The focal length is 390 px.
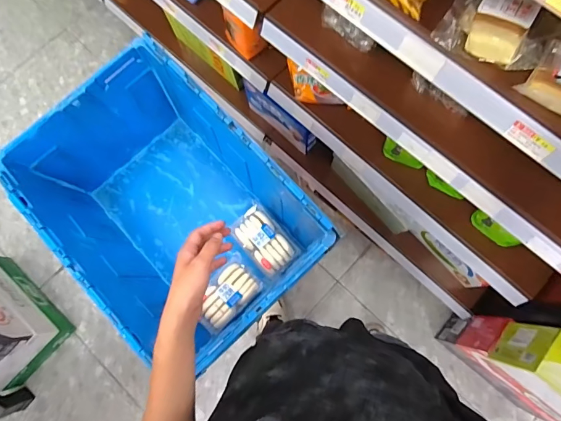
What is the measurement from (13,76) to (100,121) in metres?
1.14

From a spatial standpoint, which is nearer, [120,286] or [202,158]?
[120,286]

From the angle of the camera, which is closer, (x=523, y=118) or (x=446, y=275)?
(x=523, y=118)

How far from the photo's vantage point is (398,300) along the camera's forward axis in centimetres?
143.6

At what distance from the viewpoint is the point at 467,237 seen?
104.2 centimetres

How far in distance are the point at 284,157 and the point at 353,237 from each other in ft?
1.32

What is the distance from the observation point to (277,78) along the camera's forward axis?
3.640ft

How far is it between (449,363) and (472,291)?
12.01 inches

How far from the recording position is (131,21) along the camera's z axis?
1702mm

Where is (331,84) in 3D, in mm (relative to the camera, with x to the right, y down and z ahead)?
(111, -271, 832)

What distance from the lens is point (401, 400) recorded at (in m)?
0.36

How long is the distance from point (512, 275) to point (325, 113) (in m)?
0.66

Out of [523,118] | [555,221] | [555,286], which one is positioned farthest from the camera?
[555,286]

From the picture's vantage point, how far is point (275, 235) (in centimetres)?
95.3

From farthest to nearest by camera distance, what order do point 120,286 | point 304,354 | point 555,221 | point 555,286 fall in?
point 555,286
point 120,286
point 555,221
point 304,354

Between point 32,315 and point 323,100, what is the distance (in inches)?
45.40

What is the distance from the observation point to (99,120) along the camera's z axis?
3.029 feet

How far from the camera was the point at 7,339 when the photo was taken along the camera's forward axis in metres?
1.11

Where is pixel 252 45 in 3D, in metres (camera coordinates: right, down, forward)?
(-0.077, -0.461, 1.085)

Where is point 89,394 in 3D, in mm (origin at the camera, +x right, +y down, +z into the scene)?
(-687, 660, 1408)

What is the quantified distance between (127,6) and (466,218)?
1.55 metres

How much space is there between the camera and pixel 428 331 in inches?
55.22

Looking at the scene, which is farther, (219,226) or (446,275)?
(446,275)
